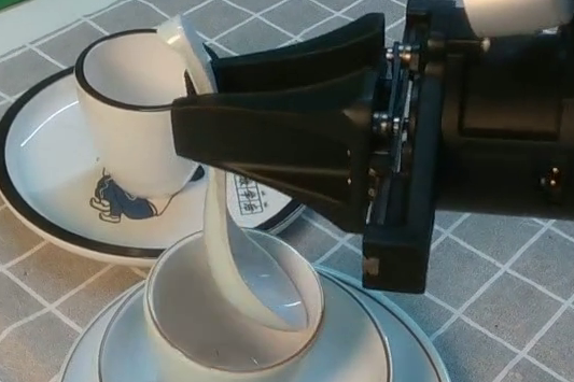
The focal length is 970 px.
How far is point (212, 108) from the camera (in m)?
0.33
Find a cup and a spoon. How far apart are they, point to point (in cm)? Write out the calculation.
Cup: pixel (131, 69), depth ≈ 53.0 cm
Spoon: pixel (247, 271), depth ≈ 40.2 cm
Gap across the image ≈ 12.5 cm
Depth gap = 53.0 − 40.2 = 12.8 cm
Straight-line distance = √(gap across the image² + depth gap²) = √(12.5² + 12.8²) = 17.9 cm
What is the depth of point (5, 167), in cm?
53.9
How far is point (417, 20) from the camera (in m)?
0.33
